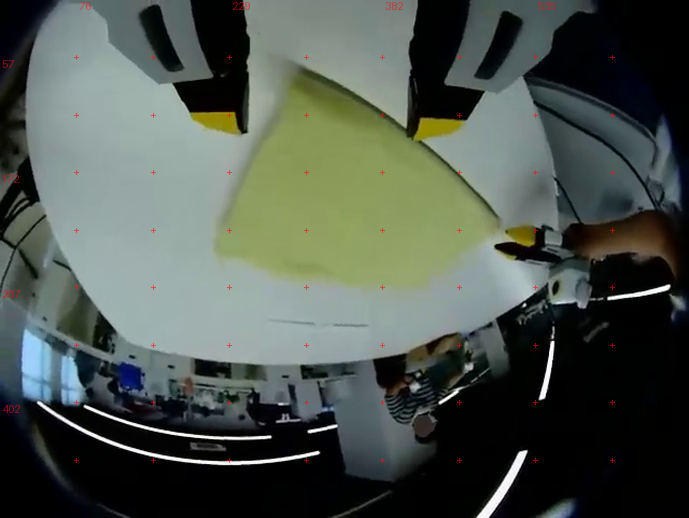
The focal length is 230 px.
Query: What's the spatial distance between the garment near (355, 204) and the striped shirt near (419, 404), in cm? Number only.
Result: 178
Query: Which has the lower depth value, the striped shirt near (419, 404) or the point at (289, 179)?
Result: point at (289, 179)
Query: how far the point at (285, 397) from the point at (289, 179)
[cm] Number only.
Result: 259
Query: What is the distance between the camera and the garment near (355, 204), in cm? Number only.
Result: 23
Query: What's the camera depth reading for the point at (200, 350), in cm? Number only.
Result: 64
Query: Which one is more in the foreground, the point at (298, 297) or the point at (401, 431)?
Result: point at (298, 297)
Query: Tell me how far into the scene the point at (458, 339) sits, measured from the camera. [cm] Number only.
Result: 128
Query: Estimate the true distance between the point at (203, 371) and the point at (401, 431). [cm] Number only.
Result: 384
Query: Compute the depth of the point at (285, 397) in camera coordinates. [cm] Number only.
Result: 203
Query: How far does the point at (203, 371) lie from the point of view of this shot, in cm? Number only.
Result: 359
